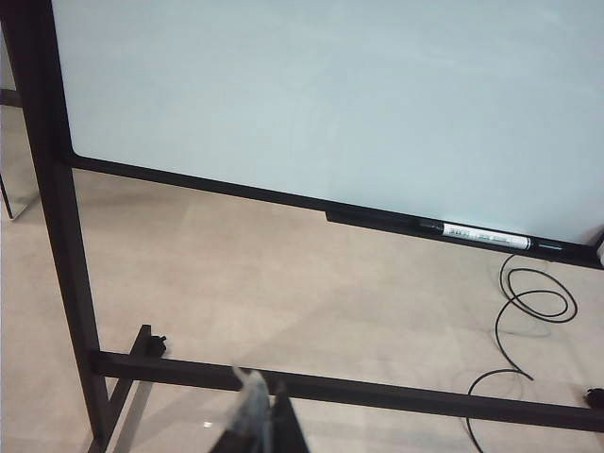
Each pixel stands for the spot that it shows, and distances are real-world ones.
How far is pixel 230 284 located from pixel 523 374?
0.89 meters

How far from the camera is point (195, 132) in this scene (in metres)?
0.46

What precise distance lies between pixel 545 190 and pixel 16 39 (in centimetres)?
56.6

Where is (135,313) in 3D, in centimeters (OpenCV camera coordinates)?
(-47.6, 23.5, 117.3)

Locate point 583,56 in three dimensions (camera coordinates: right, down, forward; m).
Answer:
(0.259, -0.162, 0.406)

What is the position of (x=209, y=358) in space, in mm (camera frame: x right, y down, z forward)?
(-257, 335, 1102)

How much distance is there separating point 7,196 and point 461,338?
1.55 meters

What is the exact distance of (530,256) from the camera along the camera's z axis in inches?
20.42

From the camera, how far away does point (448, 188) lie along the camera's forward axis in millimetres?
496

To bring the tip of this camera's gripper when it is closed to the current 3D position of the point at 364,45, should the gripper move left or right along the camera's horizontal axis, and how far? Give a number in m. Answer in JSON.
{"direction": "right", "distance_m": 0.061}

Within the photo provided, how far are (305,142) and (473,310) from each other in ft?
3.78

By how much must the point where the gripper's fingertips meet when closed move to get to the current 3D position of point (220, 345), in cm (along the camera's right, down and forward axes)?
(-22.8, 27.5, 104.1)

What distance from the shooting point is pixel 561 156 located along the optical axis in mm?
467

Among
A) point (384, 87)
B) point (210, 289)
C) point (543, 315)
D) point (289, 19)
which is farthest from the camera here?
point (543, 315)

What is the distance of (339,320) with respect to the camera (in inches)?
50.35

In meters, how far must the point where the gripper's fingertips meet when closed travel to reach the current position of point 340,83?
0.38

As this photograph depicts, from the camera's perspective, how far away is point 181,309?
3.977 feet

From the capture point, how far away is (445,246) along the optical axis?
1.68 metres

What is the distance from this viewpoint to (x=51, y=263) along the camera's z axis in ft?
4.14

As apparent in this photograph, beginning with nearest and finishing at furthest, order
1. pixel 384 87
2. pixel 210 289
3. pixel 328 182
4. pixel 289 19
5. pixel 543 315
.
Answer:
1. pixel 289 19
2. pixel 384 87
3. pixel 328 182
4. pixel 210 289
5. pixel 543 315

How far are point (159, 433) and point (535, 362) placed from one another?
105.2 cm

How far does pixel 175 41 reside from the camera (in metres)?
0.41

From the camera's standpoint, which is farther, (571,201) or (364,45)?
(571,201)

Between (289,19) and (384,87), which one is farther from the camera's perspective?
(384,87)

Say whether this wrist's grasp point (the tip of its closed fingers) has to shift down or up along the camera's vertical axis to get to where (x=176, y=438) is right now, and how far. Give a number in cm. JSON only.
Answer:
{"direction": "down", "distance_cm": 41.8}

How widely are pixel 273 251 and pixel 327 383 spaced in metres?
0.77

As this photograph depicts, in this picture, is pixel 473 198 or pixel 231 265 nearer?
pixel 473 198
